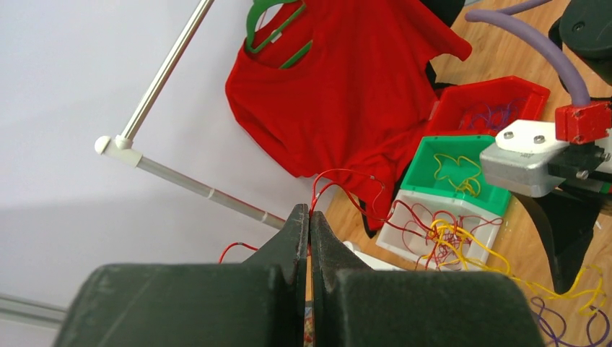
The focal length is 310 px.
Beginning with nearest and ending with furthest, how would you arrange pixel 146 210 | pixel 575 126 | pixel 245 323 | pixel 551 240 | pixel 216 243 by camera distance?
1. pixel 245 323
2. pixel 575 126
3. pixel 551 240
4. pixel 146 210
5. pixel 216 243

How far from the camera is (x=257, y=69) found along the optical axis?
26.31 inches

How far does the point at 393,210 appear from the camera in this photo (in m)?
0.606

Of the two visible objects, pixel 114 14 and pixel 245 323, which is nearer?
pixel 245 323

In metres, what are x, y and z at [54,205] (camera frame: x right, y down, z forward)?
(-0.512, 0.058, 0.612)

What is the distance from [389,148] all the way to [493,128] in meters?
0.224

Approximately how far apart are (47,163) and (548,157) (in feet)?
2.545

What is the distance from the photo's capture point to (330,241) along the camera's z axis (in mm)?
100

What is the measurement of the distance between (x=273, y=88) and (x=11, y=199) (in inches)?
21.68

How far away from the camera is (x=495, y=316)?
0.031 meters

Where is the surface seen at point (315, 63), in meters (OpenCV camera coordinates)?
(0.009, -0.241, 0.666)

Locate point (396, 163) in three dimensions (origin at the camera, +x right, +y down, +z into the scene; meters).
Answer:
(0.204, -0.031, 0.748)

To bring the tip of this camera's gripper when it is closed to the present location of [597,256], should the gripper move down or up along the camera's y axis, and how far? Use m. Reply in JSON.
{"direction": "down", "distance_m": 0.086}

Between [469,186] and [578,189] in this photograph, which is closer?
[578,189]

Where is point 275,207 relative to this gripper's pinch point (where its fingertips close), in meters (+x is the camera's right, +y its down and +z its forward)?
(-0.097, 0.063, 0.694)

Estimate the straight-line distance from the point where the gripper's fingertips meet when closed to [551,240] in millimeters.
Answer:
220

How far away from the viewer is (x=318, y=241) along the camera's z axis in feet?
0.327

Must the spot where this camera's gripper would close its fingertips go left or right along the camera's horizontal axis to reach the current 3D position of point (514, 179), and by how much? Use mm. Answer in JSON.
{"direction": "right", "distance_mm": 126}

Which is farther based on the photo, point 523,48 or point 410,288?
point 523,48

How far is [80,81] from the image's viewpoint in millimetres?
611

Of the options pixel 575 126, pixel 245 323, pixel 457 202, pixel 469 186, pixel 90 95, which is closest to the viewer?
pixel 245 323

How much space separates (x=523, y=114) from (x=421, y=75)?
0.690 feet

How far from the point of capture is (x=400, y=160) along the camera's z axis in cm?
74.5

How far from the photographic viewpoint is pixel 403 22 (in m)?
0.605

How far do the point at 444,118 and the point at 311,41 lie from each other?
319 mm

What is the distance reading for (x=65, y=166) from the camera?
0.614 m

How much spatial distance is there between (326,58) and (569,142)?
0.552 meters
